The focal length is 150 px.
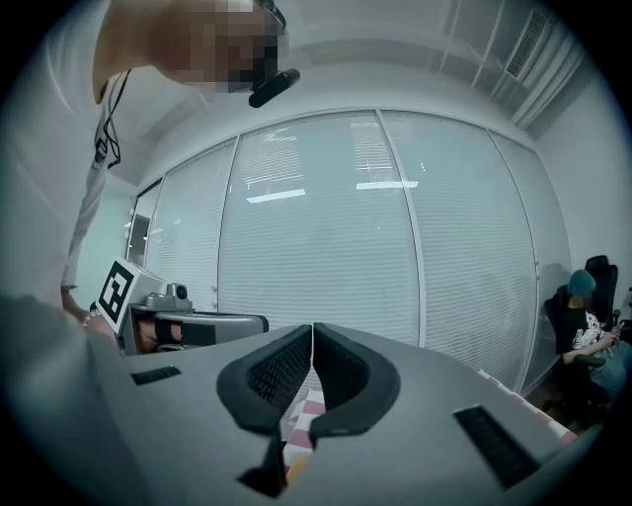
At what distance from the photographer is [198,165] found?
1035 mm

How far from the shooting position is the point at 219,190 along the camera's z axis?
913 mm

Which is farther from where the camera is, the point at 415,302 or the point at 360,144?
the point at 360,144

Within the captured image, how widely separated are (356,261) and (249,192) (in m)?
0.76

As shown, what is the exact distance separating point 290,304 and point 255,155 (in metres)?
1.01

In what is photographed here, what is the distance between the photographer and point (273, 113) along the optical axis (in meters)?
0.96

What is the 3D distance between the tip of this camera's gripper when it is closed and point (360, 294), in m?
0.61

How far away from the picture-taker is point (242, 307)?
0.75 metres

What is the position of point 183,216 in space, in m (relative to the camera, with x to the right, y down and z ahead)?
(-1.058, -0.262, 0.948)

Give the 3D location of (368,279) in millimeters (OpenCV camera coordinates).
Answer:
(248, 137, 663)

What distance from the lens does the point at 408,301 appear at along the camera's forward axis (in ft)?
1.99

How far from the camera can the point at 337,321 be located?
0.66 meters

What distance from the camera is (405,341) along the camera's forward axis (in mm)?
574

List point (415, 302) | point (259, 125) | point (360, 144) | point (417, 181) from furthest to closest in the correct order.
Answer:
point (259, 125) > point (360, 144) > point (417, 181) > point (415, 302)

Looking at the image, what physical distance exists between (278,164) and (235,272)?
2.328ft

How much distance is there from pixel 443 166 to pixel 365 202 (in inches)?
22.82

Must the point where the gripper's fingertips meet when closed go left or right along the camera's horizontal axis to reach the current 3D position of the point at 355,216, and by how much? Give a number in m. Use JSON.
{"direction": "right", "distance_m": 0.204}

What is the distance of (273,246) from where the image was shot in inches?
30.46

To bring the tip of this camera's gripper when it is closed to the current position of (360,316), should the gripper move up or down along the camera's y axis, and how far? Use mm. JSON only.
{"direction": "down", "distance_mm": 259}

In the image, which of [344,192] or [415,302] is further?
[344,192]

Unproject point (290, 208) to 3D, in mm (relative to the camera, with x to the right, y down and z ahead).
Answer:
(-135, -227, 791)

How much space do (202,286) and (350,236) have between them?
0.94 meters

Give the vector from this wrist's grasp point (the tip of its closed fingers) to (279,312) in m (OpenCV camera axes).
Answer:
(-0.173, 0.267, 0.604)

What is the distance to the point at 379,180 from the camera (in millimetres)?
724

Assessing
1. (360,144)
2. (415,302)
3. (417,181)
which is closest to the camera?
(415,302)

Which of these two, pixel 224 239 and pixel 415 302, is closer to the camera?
pixel 415 302

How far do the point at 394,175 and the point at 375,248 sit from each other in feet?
1.40
